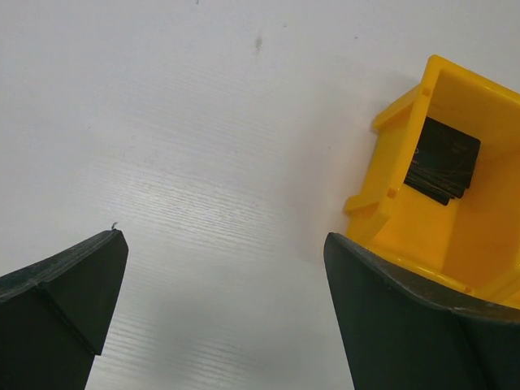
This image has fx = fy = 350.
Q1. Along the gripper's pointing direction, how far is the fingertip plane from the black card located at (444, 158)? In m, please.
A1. Looks like 0.161 metres.

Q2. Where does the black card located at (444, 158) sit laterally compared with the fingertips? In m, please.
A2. Probably 0.203 metres right.

